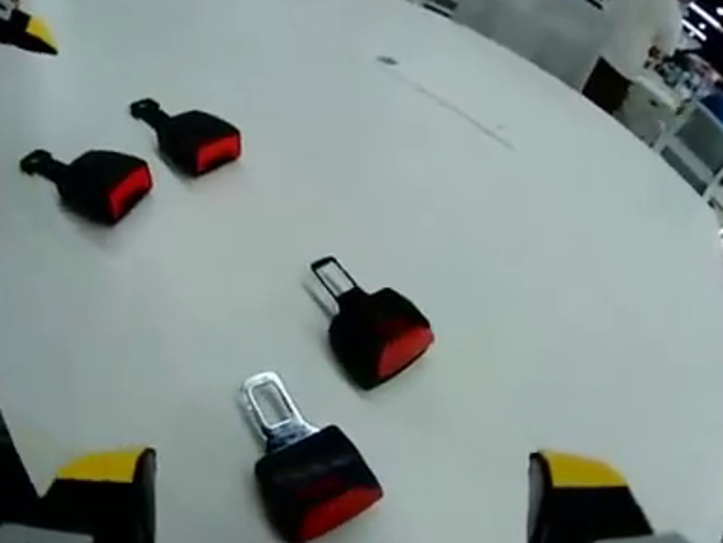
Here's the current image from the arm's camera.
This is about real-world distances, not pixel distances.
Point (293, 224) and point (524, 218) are 23.7cm apart.
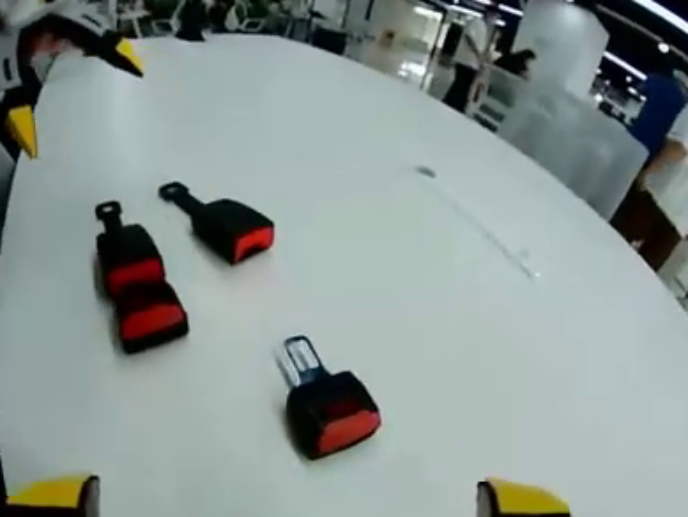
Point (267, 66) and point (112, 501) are 118.9cm apart.
